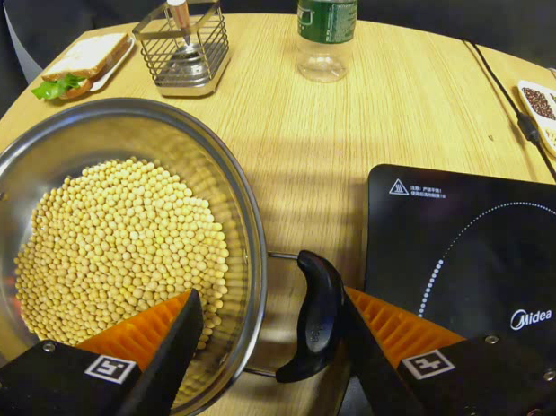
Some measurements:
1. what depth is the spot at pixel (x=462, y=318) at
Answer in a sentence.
The spot at pixel (x=462, y=318) sits about 13.4 centimetres away.
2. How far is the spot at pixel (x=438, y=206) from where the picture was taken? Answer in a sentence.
It's about 17.2 centimetres away.
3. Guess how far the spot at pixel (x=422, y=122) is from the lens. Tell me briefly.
Close to 26.2 centimetres.
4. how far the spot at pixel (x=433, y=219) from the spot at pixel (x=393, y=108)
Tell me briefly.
16.8 centimetres or so.
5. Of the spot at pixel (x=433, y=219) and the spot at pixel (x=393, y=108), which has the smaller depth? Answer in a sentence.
The spot at pixel (x=433, y=219) is closer.
